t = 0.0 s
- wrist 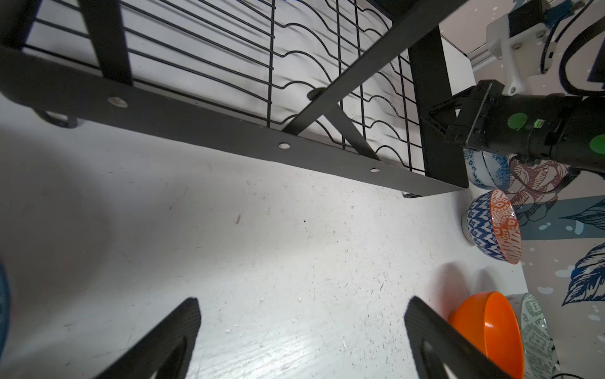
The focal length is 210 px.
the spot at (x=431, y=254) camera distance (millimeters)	323
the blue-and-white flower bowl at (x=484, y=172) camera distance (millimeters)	369
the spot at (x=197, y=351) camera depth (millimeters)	151
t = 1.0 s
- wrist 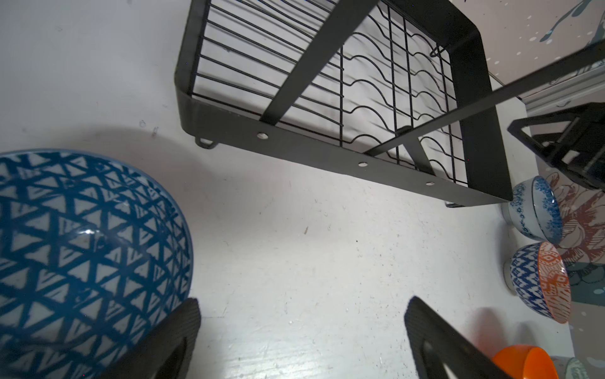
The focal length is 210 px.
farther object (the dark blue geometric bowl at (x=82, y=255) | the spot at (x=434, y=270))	spot at (x=434, y=270)
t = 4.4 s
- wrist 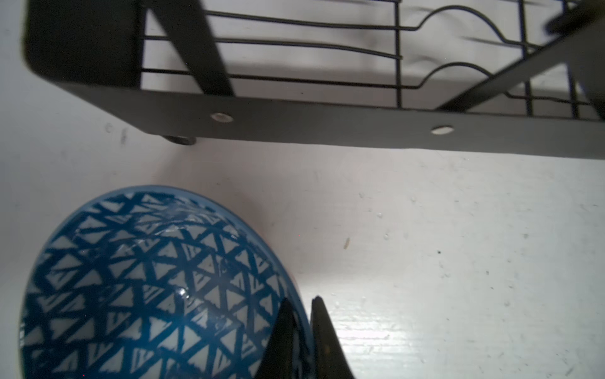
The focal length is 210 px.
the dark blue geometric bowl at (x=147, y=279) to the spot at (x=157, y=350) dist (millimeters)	33
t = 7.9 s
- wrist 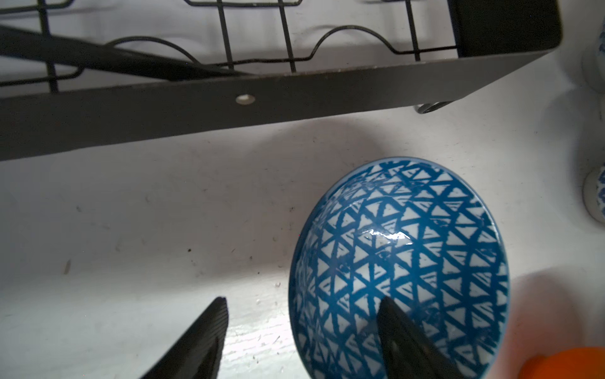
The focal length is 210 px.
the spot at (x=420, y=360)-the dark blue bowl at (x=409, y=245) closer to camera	spot at (x=420, y=360)
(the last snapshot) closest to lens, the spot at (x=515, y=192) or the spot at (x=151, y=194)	spot at (x=151, y=194)
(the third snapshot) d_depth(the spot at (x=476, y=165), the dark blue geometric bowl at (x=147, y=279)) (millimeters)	46
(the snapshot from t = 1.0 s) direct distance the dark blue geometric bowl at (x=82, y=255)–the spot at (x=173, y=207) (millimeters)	73
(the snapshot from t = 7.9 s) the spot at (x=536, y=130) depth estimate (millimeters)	191
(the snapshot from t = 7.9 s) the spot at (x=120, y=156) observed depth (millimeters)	134
